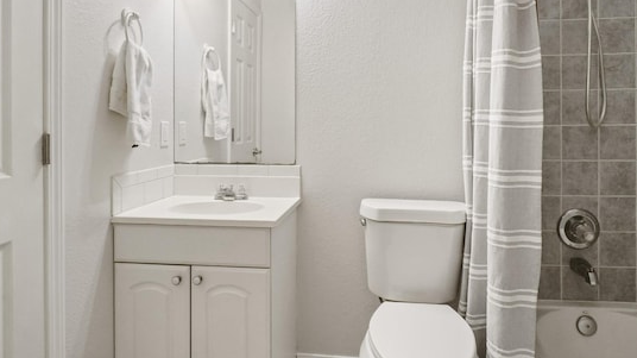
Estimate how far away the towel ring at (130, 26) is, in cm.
159.3
